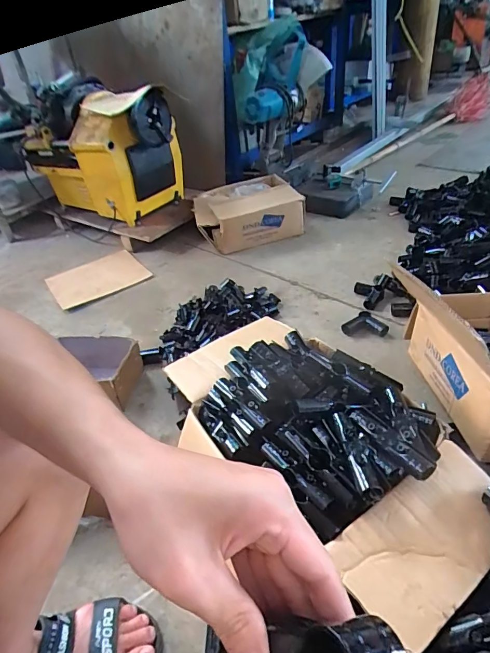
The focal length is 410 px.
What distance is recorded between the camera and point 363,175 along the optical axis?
1595 mm

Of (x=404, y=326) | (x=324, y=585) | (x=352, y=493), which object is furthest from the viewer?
(x=404, y=326)

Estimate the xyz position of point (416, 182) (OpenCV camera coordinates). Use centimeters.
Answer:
(83.7, -70.5, 199.9)

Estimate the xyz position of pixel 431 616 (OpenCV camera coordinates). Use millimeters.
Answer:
(207, 321, 453)

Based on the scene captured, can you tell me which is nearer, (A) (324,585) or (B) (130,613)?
(A) (324,585)

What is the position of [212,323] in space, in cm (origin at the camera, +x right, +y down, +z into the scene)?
(-8.2, -0.9, 103.1)

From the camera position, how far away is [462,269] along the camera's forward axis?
3.392 feet

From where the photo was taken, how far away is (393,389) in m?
0.676

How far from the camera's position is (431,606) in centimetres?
46.0

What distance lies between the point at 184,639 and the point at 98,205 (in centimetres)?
145.9

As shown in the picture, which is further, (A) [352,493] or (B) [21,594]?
(A) [352,493]

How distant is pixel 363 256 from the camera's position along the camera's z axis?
4.384ft

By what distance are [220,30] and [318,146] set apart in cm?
103.7

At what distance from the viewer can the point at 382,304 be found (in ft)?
3.653

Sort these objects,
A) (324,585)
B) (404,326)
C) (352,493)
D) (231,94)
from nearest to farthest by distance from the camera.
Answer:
(324,585) < (352,493) < (404,326) < (231,94)

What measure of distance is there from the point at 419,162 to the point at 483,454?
1.678 m

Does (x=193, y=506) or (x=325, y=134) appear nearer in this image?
(x=193, y=506)

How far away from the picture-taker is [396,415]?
63.0 cm

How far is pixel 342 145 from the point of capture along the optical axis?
7.873 feet

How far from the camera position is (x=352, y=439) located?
1.888ft

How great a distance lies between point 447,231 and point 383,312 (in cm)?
45.3

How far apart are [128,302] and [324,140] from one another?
5.723 ft

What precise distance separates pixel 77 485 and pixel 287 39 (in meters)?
1.932
